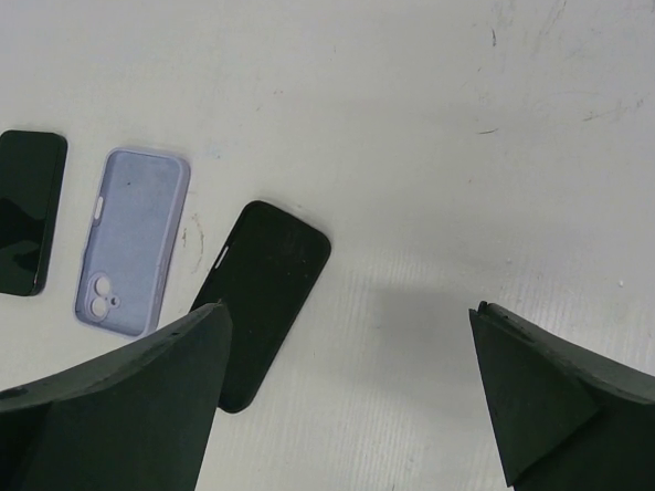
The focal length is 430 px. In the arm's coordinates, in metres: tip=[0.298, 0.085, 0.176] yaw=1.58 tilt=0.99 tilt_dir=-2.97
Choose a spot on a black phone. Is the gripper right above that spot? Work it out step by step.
Black phone: at (33, 157)
Where the gripper would land: (407, 305)
Gap right in the picture ≈ -0.330 m
Gap up in the picture ≈ 0.128 m
Picture right, in the arm's axes = (cos(yaw), sin(yaw)) = (cos(1.58), sin(1.58)) = (-0.009, 1.000)
Picture up, in the arm's axes = (-sin(yaw), cos(yaw)) = (-1.000, -0.009)
Move = gap right * picture right + gap up * picture up = -0.330 * (-0.009, 1.000) + 0.128 * (-1.000, -0.009) = (-0.125, -0.331) m
Goal = tip + move = (0.298, 0.085) + (-0.125, -0.331) = (0.173, -0.246) m
Distance to move = sqrt((-0.125)^2 + (-0.331)^2) = 0.354 m
Lined up (within 0.02 m)? 0.354 >= 0.02, so no
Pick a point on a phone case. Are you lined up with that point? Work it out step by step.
Phone case: at (144, 185)
Where the gripper would land: (407, 305)
Gap right in the picture ≈ -0.216 m
Gap up in the picture ≈ 0.097 m
Picture right, in the arm's axes = (cos(yaw), sin(yaw)) = (cos(1.58), sin(1.58)) = (-0.009, 1.000)
Picture up, in the arm's axes = (-sin(yaw), cos(yaw)) = (-1.000, -0.009)
Move = gap right * picture right + gap up * picture up = -0.216 * (-0.009, 1.000) + 0.097 * (-1.000, -0.009) = (-0.095, -0.217) m
Goal = tip + move = (0.298, 0.085) + (-0.095, -0.217) = (0.203, -0.132) m
Distance to move = sqrt((-0.095)^2 + (-0.217)^2) = 0.237 m
Lined up (within 0.02 m)? 0.237 >= 0.02, so no
